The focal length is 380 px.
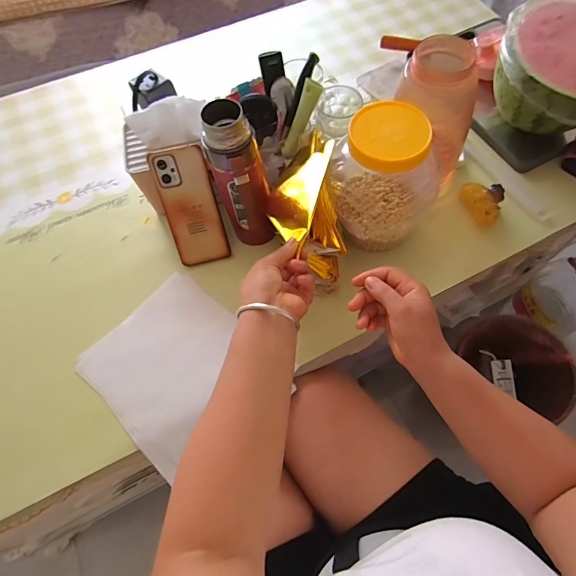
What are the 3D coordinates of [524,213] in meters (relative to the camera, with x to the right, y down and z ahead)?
(0.381, -0.120, 0.569)

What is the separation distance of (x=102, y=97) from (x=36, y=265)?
39.2cm

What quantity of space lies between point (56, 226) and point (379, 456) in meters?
0.62

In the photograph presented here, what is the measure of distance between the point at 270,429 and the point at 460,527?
19.9 cm

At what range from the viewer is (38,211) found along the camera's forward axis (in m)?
0.69

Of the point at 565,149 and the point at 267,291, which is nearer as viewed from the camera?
the point at 267,291

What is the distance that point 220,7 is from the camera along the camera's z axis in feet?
4.01

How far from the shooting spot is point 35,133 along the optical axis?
0.79 m

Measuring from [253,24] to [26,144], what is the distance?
57.3cm

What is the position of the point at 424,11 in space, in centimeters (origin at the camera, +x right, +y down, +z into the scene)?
(31.1, -61.9, 83.4)

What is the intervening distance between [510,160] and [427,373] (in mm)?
458

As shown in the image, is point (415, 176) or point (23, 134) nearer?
point (415, 176)

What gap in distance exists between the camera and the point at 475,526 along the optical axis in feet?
1.07

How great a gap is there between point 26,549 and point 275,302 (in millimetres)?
793

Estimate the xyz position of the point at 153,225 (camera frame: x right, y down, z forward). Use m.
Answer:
(-0.215, -0.101, 0.646)

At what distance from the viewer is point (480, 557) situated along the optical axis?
0.925ft

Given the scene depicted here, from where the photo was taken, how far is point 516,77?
52.5 cm

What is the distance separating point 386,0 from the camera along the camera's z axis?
0.86m

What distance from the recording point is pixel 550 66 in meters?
0.51

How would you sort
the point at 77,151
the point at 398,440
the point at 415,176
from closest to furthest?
the point at 398,440 → the point at 415,176 → the point at 77,151

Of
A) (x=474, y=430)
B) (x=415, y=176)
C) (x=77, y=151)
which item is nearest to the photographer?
(x=474, y=430)

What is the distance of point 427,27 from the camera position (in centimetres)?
80.9
